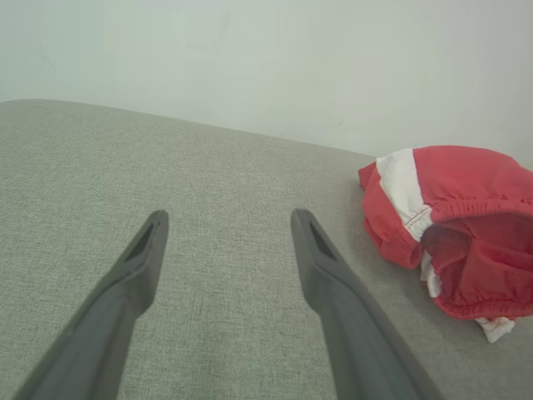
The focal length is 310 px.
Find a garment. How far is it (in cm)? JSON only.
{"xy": [466, 214], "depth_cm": 19.2}
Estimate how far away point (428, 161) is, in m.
0.25
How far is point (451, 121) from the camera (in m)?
0.63
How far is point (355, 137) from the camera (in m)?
0.65
